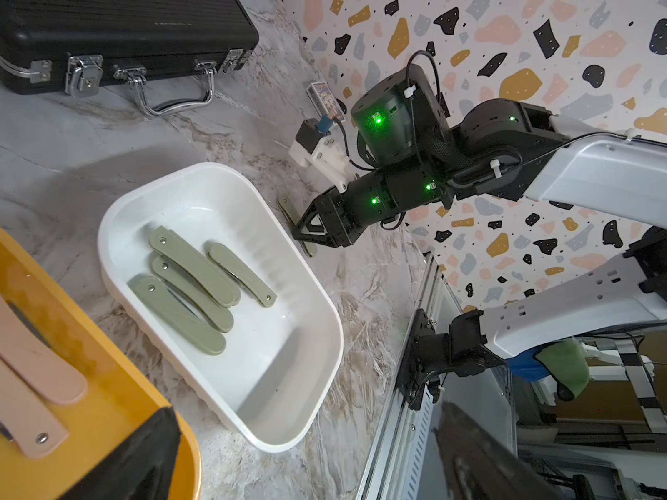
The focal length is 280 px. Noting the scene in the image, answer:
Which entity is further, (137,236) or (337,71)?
(337,71)

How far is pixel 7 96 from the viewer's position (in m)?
0.208

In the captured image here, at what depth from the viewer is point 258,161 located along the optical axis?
405mm

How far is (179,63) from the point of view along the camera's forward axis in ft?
1.018

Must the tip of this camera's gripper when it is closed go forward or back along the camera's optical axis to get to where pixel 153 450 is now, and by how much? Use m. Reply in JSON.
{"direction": "back", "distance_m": 0.020}

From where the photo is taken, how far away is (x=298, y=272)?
0.324 m

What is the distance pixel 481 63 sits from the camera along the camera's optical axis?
1.934 feet

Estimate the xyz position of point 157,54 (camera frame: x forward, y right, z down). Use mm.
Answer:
(277, -181, -186)

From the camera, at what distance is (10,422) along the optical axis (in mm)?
153

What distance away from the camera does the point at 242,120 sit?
16.02 inches

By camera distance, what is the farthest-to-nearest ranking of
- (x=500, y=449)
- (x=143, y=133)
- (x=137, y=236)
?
1. (x=143, y=133)
2. (x=137, y=236)
3. (x=500, y=449)

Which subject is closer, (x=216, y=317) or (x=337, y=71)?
(x=216, y=317)

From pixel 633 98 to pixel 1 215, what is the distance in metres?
0.864

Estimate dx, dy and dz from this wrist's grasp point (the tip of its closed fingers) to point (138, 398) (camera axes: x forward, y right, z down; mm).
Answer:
(85, -126, 42)

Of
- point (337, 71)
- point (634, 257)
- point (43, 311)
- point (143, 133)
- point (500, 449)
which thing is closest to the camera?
point (500, 449)

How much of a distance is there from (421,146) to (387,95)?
0.056m

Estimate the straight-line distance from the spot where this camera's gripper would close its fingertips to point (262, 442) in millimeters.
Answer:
161

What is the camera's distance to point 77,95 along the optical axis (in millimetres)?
238

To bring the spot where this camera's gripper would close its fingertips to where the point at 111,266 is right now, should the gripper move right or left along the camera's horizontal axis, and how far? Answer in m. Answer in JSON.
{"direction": "left", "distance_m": 0.141}

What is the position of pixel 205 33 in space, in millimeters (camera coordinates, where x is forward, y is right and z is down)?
(315, -147, -230)

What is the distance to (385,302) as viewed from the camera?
21.61 inches

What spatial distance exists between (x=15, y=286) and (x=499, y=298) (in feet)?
2.998

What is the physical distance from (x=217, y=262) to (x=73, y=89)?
0.189 meters

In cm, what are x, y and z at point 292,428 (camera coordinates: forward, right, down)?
(25.2, -3.8, 15.5)

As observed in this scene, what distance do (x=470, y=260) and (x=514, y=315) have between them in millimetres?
346

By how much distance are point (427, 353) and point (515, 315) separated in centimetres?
15.9

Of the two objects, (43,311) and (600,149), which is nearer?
(43,311)
